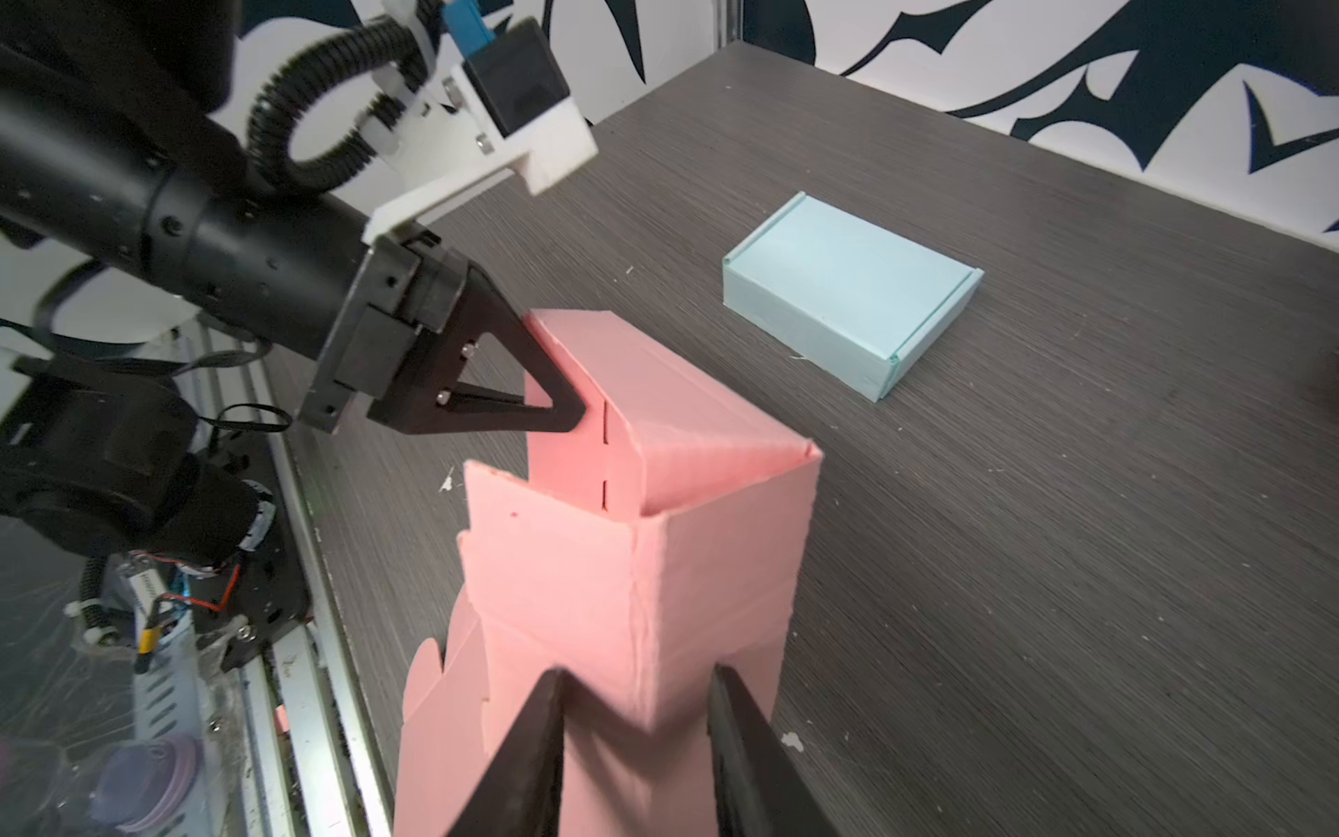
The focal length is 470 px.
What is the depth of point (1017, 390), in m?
0.323
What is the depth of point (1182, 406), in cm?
29.8
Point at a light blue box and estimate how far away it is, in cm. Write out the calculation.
Location: (844, 289)
Edge pixels: (758, 227), (934, 340)
Size in pixels = √((934 - 758)² + (340 - 227)²) = 209 px
Actual size ≈ 15.9 cm
Depth = focal length × actual size / size in pixels = 470 × 15.9 / 209 = 35.8 cm
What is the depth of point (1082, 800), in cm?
21.5
